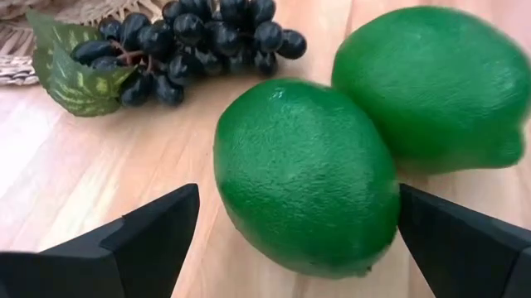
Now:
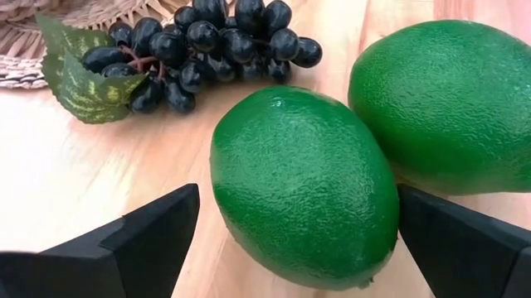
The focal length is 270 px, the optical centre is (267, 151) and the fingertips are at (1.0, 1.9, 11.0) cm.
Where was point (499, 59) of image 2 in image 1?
[470, 39]
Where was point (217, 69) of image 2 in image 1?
[205, 62]
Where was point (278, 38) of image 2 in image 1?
[262, 30]
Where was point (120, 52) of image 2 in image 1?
[109, 46]
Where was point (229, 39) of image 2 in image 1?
[215, 32]
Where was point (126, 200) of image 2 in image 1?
[116, 192]
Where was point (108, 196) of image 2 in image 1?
[98, 189]
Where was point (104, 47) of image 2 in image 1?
[93, 41]
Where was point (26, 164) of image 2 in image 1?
[18, 158]
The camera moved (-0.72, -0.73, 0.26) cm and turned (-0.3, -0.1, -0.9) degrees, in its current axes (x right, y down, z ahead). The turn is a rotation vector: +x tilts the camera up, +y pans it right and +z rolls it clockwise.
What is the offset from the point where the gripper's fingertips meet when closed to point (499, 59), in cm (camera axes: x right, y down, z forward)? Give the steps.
In image 1: (470, 39)
Lens distortion: small
With the camera's turn undone = (470, 39) rotated by (0.3, 0.1, 0.9) degrees = (473, 40)
Shift in x = 473 - 499 = -26 px
Pixels from centre = 473 - 267 = 206 px
Depth = (focal length × move right - pixels from centre × move ahead) / shift = (270 × (-0.72) - 206 × 0.26) / (-26) = (-194.4 - 53.56) / (-26) = -247.96 / (-26) = 9.5 cm
Right of the camera = (x - centre x) × depth / focal length = (499 - 267) × 9.5 / 270 = 8.2 cm
Down from the camera = (y - centre y) × depth / focal length = (59 - 151) × 9.5 / 270 = -3.2 cm
From the fingertips = (right, down, depth) - fingertips = (8.2, -3.2, 9.5) - (1.0, 1.9, 11.0) = (7.2, -5.1, -1.5) cm
If I closed now, would that point be between the fingertips? no
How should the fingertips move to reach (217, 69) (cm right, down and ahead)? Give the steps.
In image 1: (205, 62)
Lens distortion: small, but the parallax is too slight for a reliable depth
Depth by eye ≈ 16.2 cm
Right of the camera = (x - centre x) × depth / focal length = (217 - 267) × 16.2 / 270 = -3.0 cm
Down from the camera = (y - centre y) × depth / focal length = (69 - 151) × 16.2 / 270 = -4.9 cm
From the fingertips = (right, down, depth) - fingertips = (-3.0, -4.9, 16.2) - (1.0, 1.9, 11.0) = (-4.0, -6.8, 5.2) cm
If I closed now, would that point be between the fingertips? no
